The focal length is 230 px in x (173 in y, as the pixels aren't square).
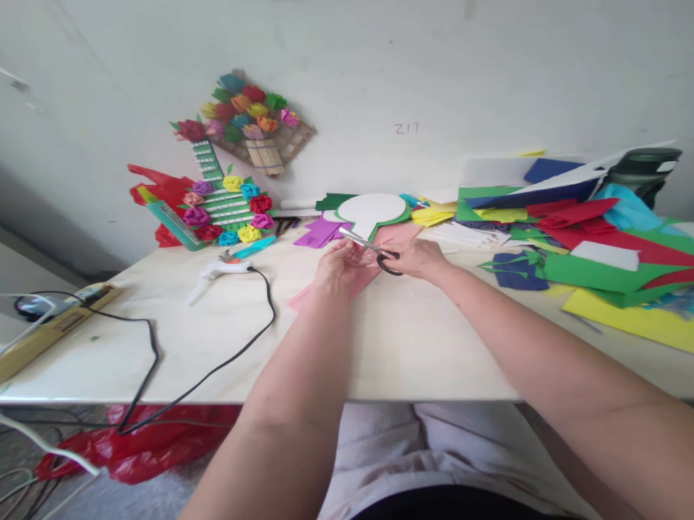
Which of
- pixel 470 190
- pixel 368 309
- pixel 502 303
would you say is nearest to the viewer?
pixel 502 303

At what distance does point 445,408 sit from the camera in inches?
14.12

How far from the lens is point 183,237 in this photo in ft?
1.961

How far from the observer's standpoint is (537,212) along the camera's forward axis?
42.3cm

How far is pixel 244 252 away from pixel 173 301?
19.6cm

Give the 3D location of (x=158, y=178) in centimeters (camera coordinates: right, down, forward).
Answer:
(-46.6, -27.0, 58.6)

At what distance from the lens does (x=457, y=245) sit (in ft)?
1.495

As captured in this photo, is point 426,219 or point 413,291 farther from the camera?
point 426,219

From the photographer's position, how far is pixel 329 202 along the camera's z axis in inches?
27.96

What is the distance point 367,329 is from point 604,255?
40.5 centimetres

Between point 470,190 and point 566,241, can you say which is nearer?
point 566,241

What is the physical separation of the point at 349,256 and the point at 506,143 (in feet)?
2.121

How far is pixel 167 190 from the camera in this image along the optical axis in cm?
60.3

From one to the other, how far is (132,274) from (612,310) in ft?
2.952

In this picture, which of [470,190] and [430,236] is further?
[470,190]

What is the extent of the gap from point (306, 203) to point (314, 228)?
179 mm

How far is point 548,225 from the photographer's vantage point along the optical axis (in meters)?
0.381

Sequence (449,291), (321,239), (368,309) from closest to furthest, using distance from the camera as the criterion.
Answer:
(449,291) → (368,309) → (321,239)

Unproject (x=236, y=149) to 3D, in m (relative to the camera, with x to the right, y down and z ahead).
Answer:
(-0.324, -0.431, 0.682)

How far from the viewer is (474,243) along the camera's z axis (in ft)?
1.482

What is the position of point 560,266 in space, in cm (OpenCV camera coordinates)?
(34.2, 1.3, 34.1)

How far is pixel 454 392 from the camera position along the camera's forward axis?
226 millimetres

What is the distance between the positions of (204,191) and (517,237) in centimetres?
75.6
